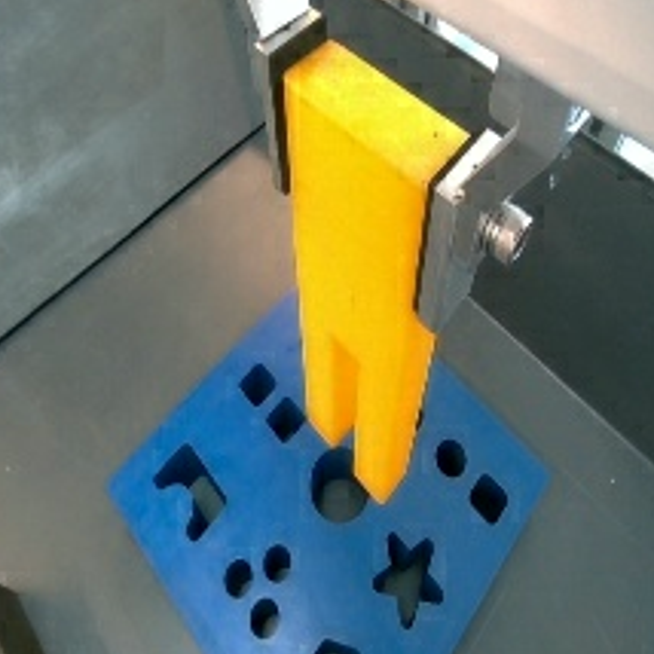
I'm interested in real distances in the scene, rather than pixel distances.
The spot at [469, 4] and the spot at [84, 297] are 472 mm apart.
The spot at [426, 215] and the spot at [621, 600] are 348 mm apart.
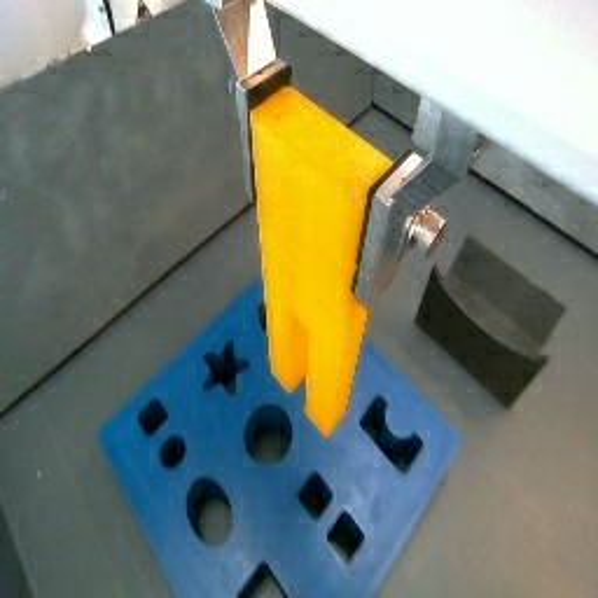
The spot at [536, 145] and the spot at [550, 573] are 356 mm apart.
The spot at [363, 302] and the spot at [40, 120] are 410 mm apart.
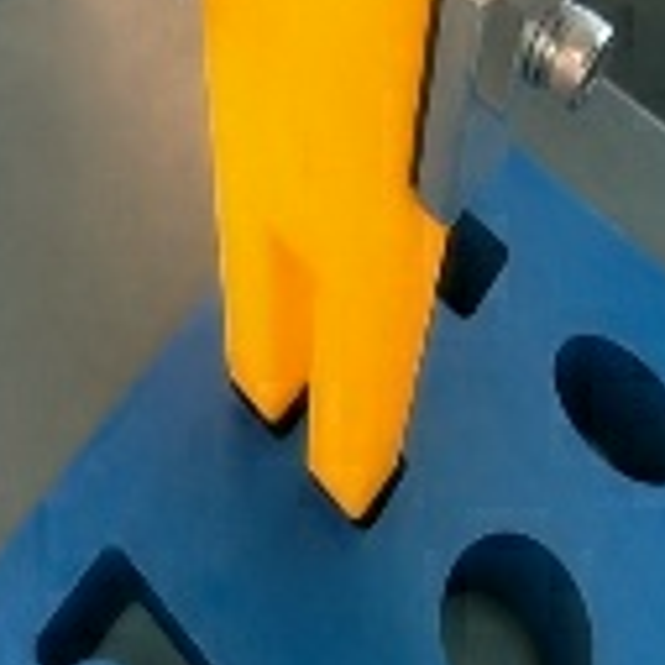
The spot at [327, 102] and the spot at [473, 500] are 137 mm apart.
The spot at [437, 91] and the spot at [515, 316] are 166 mm apart.
